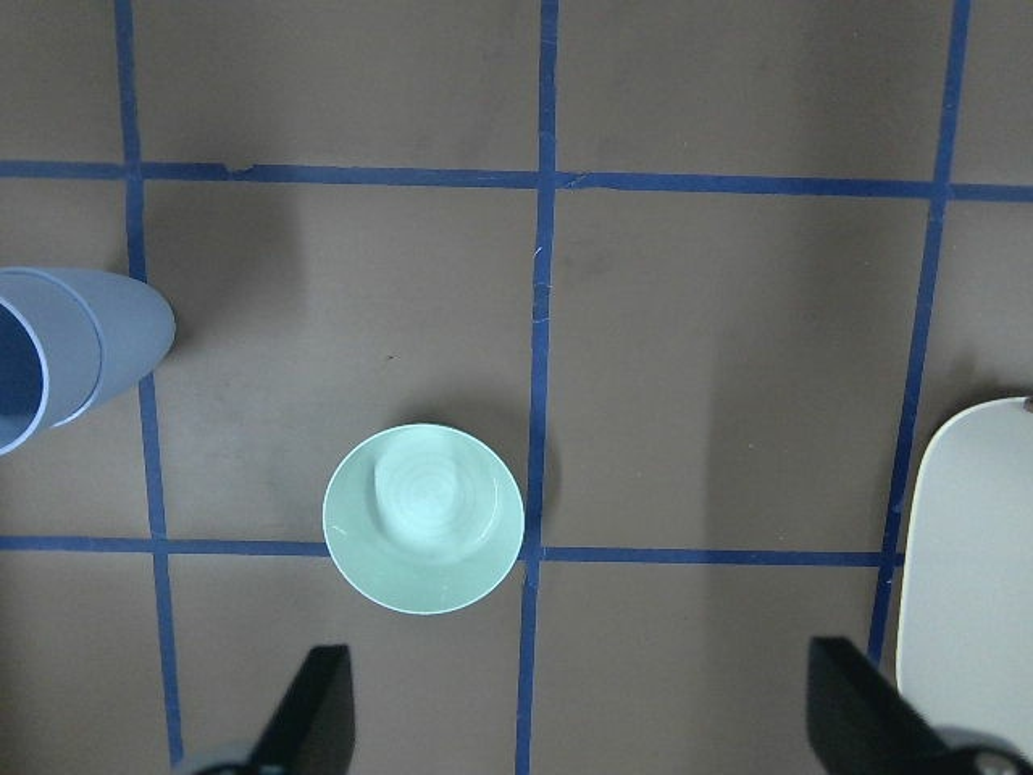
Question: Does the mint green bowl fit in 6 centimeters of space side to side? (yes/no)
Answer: no

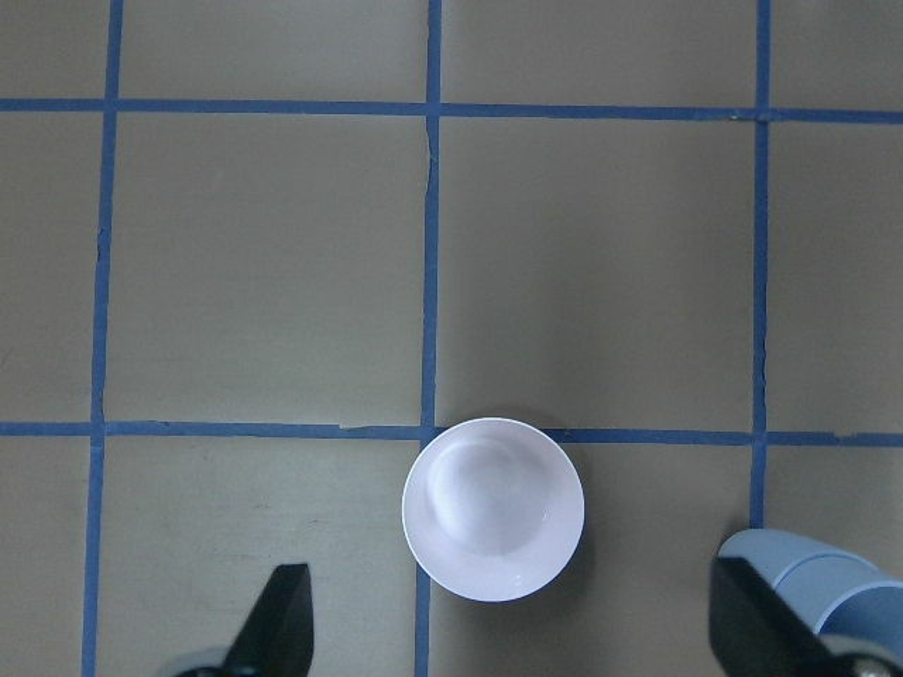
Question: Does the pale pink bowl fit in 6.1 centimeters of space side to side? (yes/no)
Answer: no

